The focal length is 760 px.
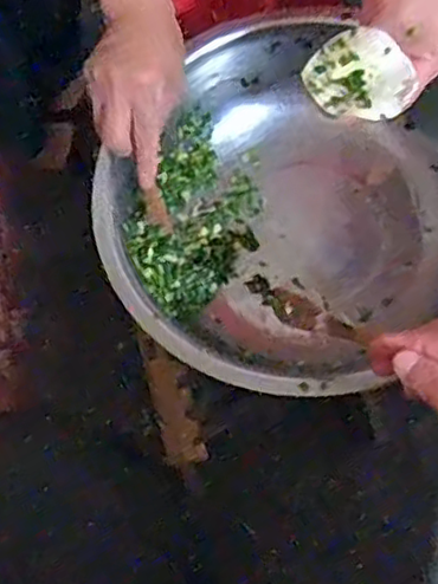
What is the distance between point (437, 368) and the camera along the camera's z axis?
0.46m

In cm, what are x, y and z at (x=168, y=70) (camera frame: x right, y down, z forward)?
(-4.1, -17.9, 61.1)

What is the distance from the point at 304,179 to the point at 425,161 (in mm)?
113

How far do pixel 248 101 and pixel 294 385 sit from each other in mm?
302

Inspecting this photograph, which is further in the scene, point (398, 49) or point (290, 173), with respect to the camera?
point (290, 173)

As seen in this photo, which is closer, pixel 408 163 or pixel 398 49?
pixel 398 49

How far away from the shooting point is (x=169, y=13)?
624mm

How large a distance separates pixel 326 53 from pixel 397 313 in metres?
0.24

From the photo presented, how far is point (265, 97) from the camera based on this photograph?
2.379 feet

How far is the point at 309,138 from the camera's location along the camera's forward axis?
0.73 meters

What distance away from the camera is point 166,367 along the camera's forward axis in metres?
0.65

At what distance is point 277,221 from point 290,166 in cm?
5.8

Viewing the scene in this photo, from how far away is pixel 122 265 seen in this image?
61.8cm

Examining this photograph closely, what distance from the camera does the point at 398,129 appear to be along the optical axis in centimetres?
71.5

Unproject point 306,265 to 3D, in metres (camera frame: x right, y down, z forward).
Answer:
(0.082, -0.025, 0.711)

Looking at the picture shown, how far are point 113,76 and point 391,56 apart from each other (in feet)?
0.69

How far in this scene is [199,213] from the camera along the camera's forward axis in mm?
729

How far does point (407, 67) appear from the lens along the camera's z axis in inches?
21.63

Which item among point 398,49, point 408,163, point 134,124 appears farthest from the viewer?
point 408,163

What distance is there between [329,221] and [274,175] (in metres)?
0.07

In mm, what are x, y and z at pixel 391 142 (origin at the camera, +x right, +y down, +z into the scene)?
(162, -141, 716)

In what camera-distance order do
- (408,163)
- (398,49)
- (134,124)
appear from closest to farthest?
(398,49)
(134,124)
(408,163)
